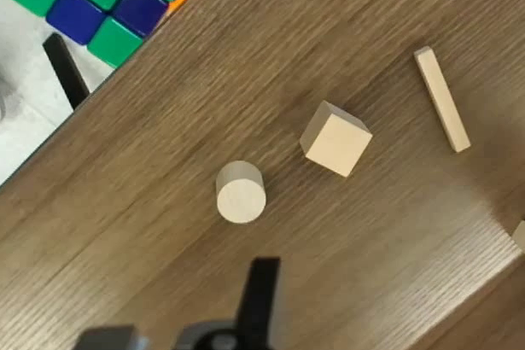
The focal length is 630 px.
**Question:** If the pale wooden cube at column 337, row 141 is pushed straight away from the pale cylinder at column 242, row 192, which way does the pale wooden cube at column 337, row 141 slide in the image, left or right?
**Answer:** right

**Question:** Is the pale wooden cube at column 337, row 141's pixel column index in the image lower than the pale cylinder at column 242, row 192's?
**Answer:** no

